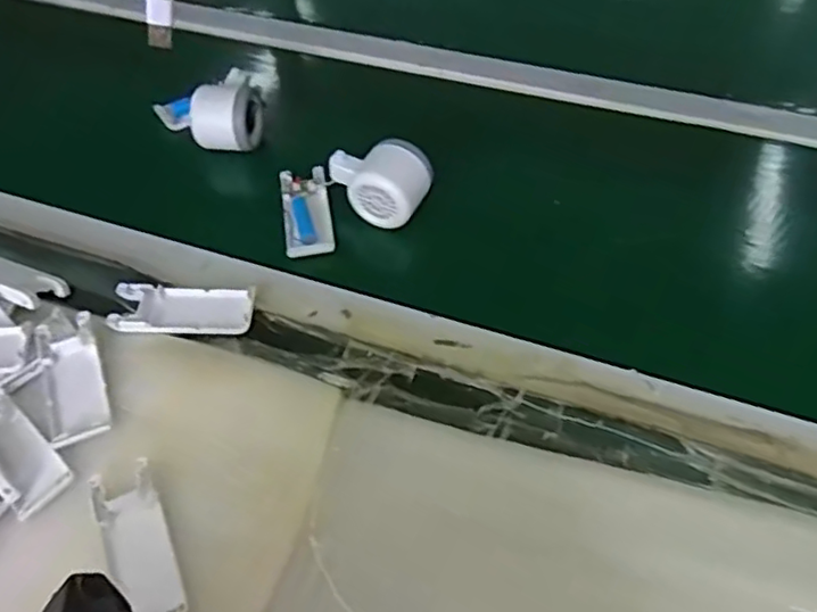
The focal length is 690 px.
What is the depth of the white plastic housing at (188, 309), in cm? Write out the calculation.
Opposite edges: (107, 316), (252, 320)
Real size ~ 11.0 cm
Size in pixels = sqrt((252 - 107)**2 + (320 - 316)**2) = 145 px
Depth = focal length * real size / size in pixels = 690 * 11.0 / 145 = 52.3 cm
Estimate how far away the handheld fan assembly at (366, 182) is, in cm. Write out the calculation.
Opposite edges: (283, 221), (432, 167)
Real size ~ 13.5 cm
Size in pixels = sqrt((432 - 283)**2 + (221 - 167)**2) = 158 px
Depth = focal length * real size / size in pixels = 690 * 13.5 / 158 = 59.0 cm
